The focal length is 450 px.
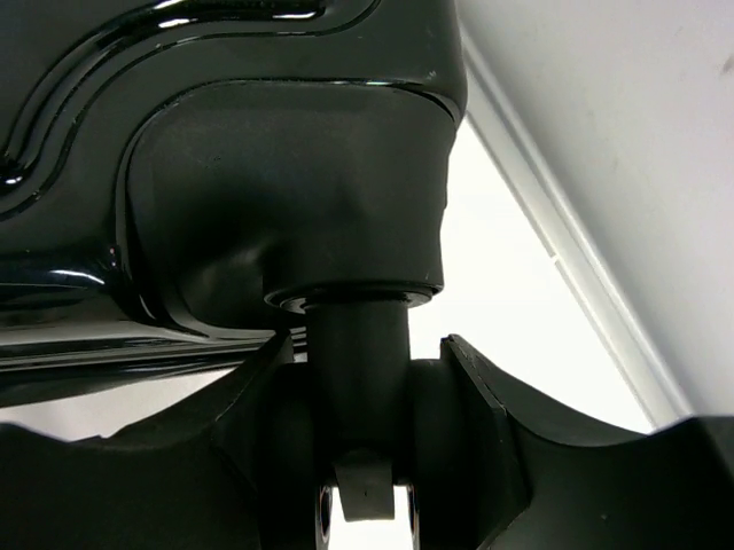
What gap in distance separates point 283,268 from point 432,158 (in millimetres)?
40

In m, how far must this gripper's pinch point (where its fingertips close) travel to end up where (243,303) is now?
0.052

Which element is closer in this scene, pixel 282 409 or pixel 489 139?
pixel 282 409

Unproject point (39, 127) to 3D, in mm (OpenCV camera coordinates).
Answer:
(-64, -29, 85)

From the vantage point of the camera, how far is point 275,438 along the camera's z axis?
92 millimetres

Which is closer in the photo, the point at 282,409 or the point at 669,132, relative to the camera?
the point at 282,409

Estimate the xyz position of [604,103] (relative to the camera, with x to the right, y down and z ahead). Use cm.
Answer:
(17.7, -13.6, 34.4)

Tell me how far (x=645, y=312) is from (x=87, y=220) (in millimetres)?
428

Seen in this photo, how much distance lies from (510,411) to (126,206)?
0.282 feet

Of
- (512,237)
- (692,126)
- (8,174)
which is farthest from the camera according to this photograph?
(512,237)

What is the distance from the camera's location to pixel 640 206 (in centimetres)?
36.3

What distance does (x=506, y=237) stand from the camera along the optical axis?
14.52 inches

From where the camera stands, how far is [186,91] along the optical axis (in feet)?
0.286

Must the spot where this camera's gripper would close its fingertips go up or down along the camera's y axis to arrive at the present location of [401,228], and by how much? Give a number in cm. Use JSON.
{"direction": "up", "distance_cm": 3.2}

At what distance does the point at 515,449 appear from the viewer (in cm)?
7.6

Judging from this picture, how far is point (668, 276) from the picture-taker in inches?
14.71

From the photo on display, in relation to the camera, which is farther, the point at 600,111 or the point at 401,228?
the point at 600,111

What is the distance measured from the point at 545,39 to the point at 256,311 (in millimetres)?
360

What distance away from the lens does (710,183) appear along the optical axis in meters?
0.306

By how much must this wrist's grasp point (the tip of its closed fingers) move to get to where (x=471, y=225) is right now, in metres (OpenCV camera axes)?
(0.081, -0.066, 0.215)

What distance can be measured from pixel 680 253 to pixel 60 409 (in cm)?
46.3

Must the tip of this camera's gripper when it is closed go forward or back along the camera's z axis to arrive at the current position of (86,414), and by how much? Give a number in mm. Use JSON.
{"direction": "forward", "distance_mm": 144}

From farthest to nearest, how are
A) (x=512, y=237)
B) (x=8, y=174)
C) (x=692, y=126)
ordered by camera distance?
(x=512, y=237) > (x=692, y=126) > (x=8, y=174)

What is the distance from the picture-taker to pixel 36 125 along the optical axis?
0.085 m

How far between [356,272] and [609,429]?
0.053m

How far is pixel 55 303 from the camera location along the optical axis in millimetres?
93

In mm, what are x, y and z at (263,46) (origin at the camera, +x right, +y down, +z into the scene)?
(-22, -46, 87)
